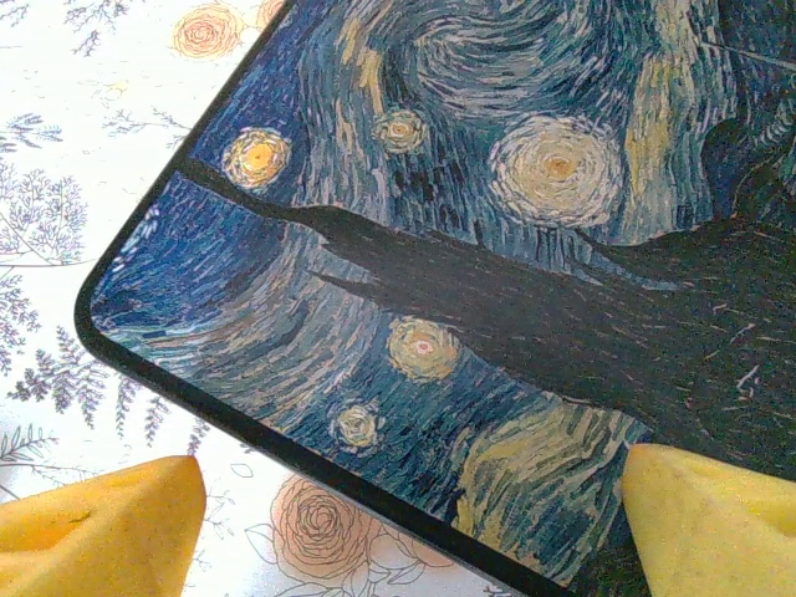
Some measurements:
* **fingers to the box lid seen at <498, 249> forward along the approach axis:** 4.1 centimetres
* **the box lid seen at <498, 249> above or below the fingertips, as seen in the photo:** above
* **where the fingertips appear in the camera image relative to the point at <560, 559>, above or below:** above
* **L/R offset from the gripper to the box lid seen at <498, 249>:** 2.1 centimetres right
